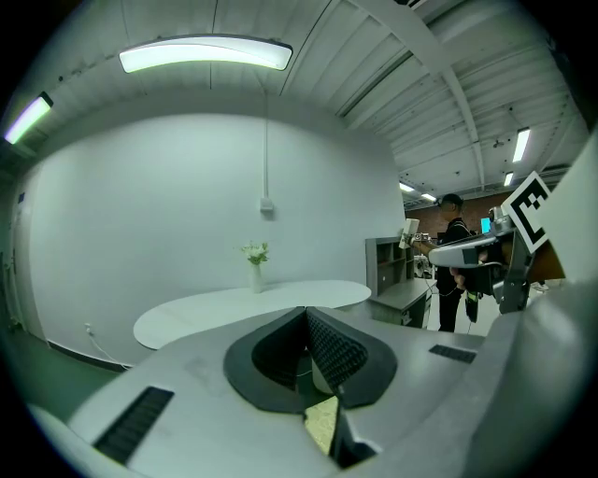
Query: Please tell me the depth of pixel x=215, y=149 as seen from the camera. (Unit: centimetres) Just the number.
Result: 80.0
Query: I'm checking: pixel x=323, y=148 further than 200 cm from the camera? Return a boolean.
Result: false
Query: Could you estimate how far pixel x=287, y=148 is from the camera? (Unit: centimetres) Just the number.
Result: 101.3
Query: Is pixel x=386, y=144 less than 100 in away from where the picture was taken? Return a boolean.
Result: true
